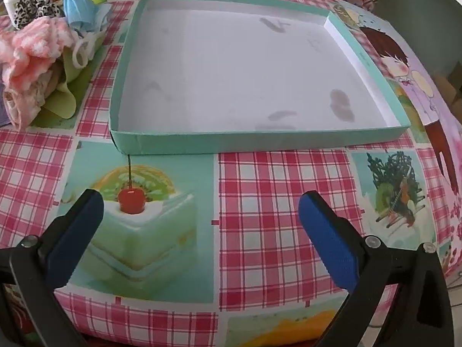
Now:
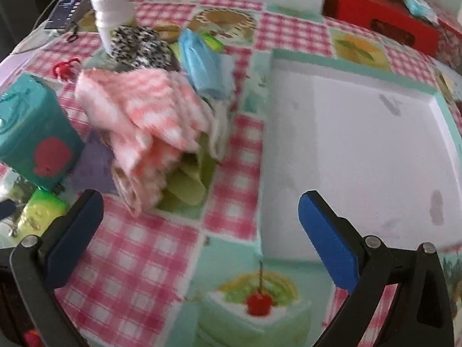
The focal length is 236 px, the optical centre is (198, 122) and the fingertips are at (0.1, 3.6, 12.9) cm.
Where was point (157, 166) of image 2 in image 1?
[32, 79]
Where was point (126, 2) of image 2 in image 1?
out of view
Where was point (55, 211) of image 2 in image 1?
out of view
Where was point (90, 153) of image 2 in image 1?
out of view
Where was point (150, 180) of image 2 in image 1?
[28, 93]
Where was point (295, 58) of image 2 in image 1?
out of view
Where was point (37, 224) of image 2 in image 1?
out of view
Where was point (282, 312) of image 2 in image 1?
[158, 207]
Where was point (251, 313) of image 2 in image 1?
[124, 211]
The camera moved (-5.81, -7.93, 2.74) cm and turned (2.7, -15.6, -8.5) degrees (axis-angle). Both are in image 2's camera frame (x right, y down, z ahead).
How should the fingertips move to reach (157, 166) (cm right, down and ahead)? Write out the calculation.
Same point in image 1: (32, 79)
Lens distortion: too large to triangulate
Depth by eye: about 17.2 cm
Right of the camera = (x - centre x) * depth / focal length = (157 - 198) * 17.2 / 236 = -3.0 cm
Down from the camera = (y - centre y) * depth / focal length = (166 - 122) * 17.2 / 236 = 3.2 cm
Offset = (right, down, depth) - fingertips = (-3.0, 3.2, 17.2) - (0.1, 3.6, 12.9) = (-3.1, -0.4, 4.3) cm
Between the fingers? no
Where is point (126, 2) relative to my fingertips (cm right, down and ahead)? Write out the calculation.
Same point in image 1: out of view, so can't triangulate
Depth by eye: about 27.9 cm
Right of the camera: about -9.9 cm
Down from the camera: about -16.3 cm
Offset = (right, down, depth) - fingertips = (-9.9, -16.3, 27.9) - (0.1, 3.6, 12.9) = (-10.0, -19.9, 15.0) cm
Between the fingers? no
